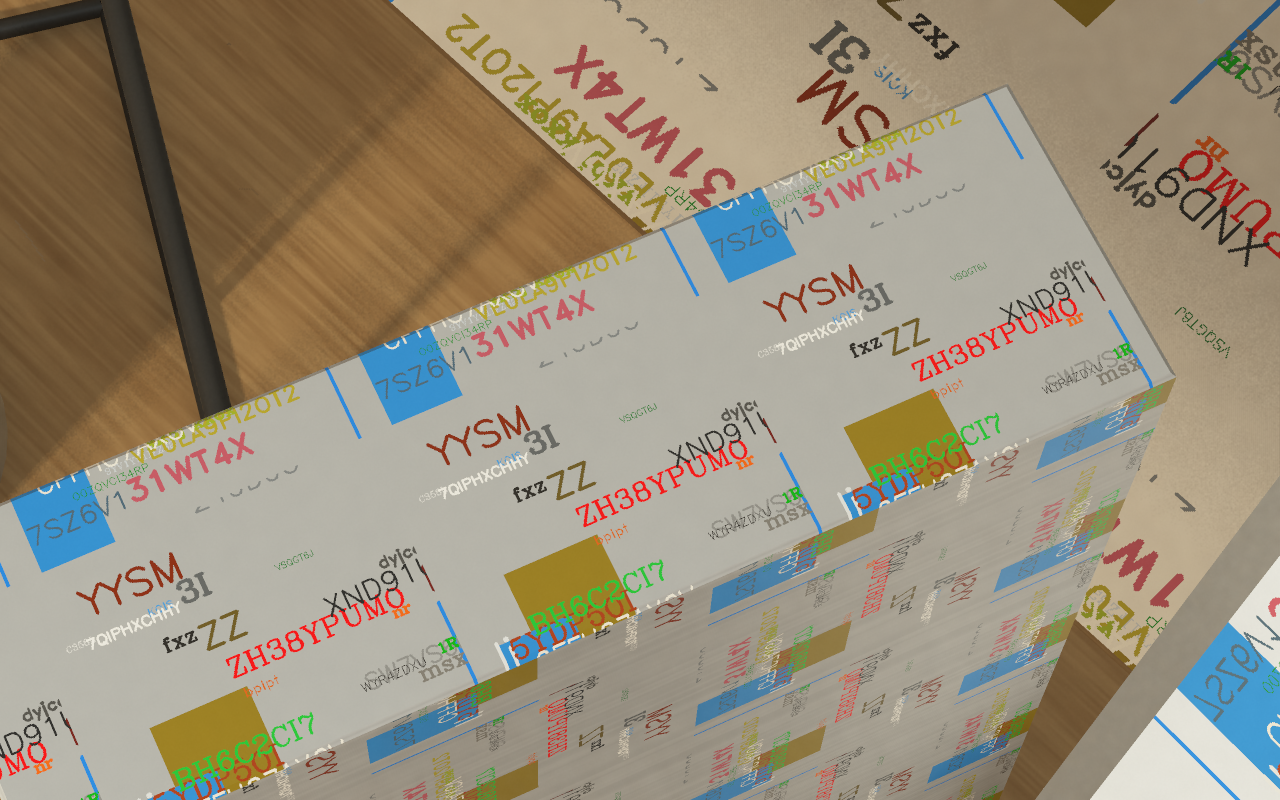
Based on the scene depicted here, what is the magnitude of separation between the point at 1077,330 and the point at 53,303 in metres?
0.375

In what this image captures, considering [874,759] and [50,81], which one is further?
[50,81]

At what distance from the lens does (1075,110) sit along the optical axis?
1764mm

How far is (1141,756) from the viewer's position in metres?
0.692

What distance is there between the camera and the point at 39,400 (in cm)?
84.5

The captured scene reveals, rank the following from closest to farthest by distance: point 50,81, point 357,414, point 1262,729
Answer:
point 357,414 < point 1262,729 < point 50,81

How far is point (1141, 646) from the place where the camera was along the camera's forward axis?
5.426 ft

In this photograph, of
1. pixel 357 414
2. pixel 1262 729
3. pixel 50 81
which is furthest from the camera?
pixel 50 81

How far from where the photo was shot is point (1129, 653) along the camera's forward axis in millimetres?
1652

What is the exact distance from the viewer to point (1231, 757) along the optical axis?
674 millimetres

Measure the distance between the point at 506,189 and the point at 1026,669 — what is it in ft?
0.828

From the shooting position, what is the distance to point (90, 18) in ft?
2.896

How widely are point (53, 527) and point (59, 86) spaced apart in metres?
0.367

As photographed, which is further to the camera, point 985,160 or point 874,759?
point 874,759

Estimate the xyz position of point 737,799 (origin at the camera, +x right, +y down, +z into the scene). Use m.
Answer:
(0.018, 0.075, 0.655)

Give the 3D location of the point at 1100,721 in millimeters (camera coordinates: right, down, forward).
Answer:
(92, 64, 697)

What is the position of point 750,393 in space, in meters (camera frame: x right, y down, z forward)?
(0.017, -0.001, 0.541)

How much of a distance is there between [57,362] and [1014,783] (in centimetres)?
25.1

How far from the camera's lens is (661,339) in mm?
544

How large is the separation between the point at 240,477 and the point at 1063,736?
13.14 inches

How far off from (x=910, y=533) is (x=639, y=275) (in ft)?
0.195

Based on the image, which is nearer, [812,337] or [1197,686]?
[812,337]

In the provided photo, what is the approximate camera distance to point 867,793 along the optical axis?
2.289 ft
